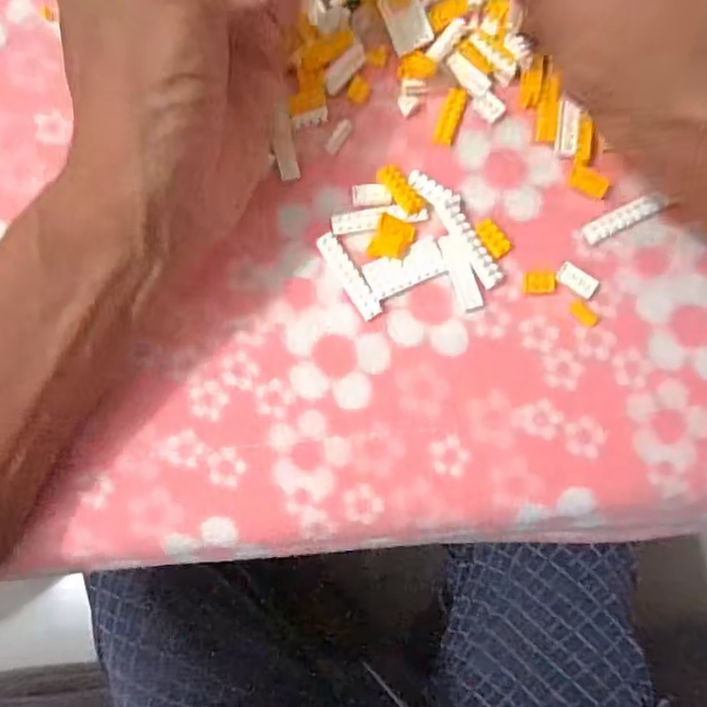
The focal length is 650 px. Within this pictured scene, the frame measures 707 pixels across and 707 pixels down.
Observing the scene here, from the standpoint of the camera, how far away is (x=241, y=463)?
258mm

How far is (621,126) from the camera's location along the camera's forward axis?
0.704 ft

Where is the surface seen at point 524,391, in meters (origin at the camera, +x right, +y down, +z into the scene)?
(0.069, 0.019, 0.271)

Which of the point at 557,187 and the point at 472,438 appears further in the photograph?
the point at 557,187

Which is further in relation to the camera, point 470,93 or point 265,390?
point 470,93

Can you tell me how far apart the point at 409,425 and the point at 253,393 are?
0.066 meters

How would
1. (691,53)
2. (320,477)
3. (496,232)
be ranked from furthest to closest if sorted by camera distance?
1. (496,232)
2. (320,477)
3. (691,53)

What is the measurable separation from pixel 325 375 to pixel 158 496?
0.084 metres

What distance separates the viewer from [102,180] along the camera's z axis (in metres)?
0.204

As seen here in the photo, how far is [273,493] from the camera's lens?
0.838 ft

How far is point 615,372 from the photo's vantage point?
27.4cm

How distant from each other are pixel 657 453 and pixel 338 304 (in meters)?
0.142

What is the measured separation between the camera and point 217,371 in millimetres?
269

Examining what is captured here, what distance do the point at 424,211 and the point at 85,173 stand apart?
0.451 feet

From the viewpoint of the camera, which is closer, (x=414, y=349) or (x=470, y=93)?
(x=414, y=349)

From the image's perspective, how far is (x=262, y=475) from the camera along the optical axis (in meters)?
0.257

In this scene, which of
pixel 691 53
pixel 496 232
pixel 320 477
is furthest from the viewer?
pixel 496 232

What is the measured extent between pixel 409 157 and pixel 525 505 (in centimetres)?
15.4

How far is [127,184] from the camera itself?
8.03 inches

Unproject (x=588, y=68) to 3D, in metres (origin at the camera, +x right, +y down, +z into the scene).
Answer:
(0.067, -0.079, 0.213)

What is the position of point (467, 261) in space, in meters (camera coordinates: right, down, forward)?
(0.045, -0.033, 0.279)

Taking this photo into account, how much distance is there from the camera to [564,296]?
28.1 centimetres

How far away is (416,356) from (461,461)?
1.85 inches
